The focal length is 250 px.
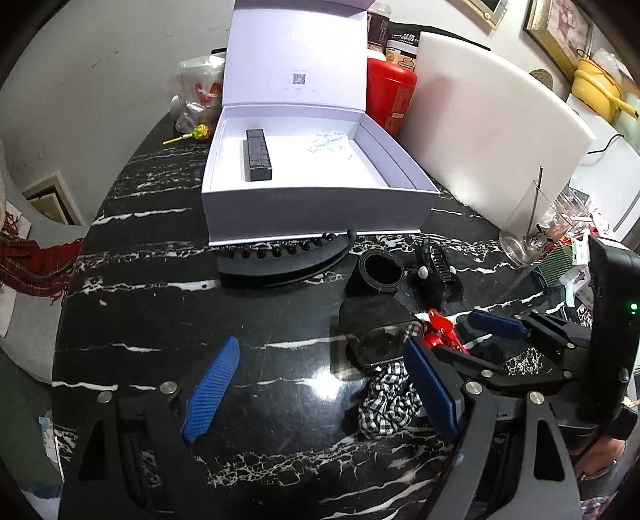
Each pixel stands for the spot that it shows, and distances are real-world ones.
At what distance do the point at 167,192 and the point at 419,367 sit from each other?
294mm

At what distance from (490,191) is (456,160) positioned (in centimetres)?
7.1

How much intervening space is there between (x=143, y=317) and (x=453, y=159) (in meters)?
0.436

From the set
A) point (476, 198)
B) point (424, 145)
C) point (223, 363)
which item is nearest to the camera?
point (223, 363)

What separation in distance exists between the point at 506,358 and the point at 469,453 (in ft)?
0.706

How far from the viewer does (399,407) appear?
0.128m

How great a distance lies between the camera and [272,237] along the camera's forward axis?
21.8 cm

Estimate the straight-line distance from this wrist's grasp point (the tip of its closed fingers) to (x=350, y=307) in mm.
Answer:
39

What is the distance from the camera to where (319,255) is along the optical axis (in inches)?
7.79

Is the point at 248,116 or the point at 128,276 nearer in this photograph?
the point at 128,276

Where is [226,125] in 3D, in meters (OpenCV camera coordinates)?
(-0.137, -0.214, 0.299)

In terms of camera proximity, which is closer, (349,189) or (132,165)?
(349,189)

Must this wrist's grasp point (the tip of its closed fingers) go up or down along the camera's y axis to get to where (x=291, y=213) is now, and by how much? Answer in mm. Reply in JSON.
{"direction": "up", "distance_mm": 82}

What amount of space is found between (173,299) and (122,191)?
0.645 feet

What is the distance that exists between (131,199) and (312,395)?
11.35 inches

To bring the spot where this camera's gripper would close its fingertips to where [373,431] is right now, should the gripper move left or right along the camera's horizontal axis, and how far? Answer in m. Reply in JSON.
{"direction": "right", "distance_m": 0.033}

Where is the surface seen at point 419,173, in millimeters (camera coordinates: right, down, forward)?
(113, -108, 244)

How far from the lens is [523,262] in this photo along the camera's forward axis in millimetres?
263

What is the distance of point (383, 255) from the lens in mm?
197

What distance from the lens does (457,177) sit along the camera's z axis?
32.1cm

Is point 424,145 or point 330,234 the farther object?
point 424,145

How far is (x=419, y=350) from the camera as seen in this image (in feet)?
0.317

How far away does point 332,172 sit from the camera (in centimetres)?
29.8

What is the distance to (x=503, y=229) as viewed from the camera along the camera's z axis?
11.25 inches

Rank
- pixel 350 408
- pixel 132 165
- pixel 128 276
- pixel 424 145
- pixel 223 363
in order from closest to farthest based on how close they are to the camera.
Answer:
pixel 223 363
pixel 350 408
pixel 128 276
pixel 132 165
pixel 424 145

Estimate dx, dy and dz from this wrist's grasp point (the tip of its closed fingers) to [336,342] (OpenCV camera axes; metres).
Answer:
(0.013, 0.018, 0.044)

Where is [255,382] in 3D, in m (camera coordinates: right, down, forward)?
(-0.043, 0.074, 0.147)
